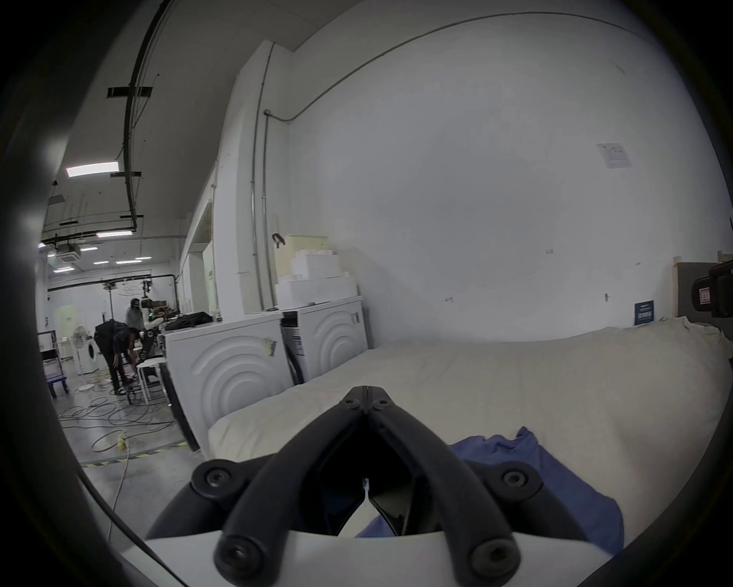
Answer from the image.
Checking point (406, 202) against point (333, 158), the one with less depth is point (406, 202).
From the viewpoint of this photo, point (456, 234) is 1.20 m away.
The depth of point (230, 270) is 1.76 m.
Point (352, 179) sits 1.61 m from the camera.
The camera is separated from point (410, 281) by 1.42 m.
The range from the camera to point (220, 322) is 0.84 m.
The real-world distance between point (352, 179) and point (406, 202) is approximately 0.55 m.
